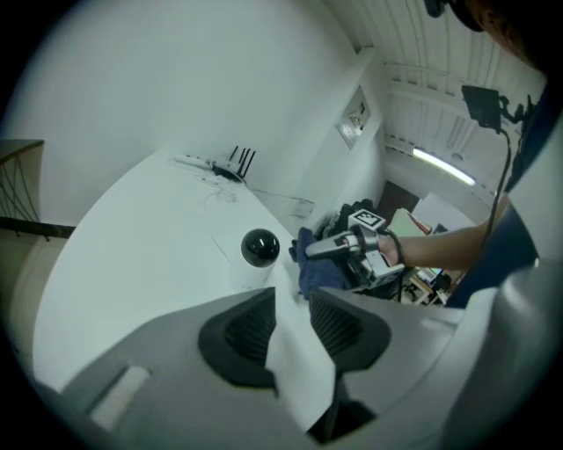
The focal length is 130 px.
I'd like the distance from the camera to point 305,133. around 1100 millimetres
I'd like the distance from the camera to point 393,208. around 3219 millimetres
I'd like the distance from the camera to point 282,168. around 1197 millimetres
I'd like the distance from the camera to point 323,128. around 1007 millimetres
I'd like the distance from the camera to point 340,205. around 2041 millimetres
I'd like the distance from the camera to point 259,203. around 661 millimetres
